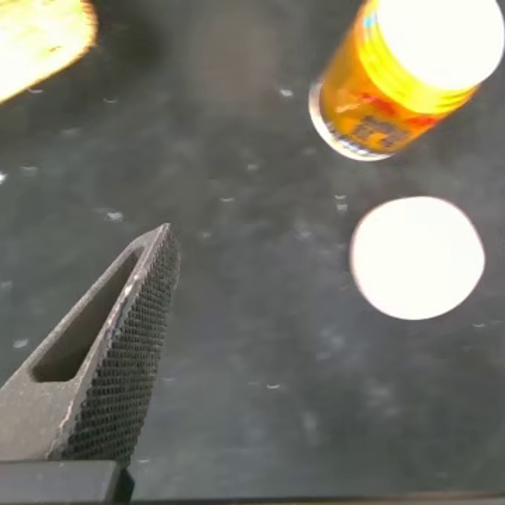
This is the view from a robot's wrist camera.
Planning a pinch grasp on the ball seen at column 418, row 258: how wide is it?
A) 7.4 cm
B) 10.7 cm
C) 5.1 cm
A
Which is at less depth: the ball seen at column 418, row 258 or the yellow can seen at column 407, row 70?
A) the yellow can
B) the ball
A
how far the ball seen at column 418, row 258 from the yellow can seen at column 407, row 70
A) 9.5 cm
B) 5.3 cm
A
